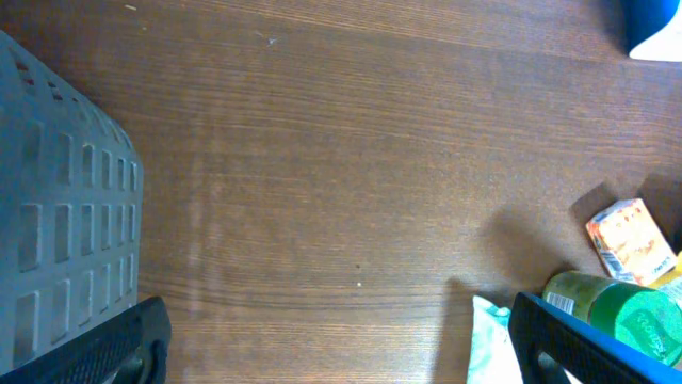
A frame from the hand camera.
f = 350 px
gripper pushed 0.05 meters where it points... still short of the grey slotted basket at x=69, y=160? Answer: yep
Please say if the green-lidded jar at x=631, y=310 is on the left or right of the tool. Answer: Right!
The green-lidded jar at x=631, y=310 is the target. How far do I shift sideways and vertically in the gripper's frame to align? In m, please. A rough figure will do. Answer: Move the gripper 0.23 meters right and 0.13 meters down.
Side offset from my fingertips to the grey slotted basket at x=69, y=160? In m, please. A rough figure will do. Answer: 0.14 meters left, more or less.
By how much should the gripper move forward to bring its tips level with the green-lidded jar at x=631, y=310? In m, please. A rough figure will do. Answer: 0.13 meters in the pointing direction.
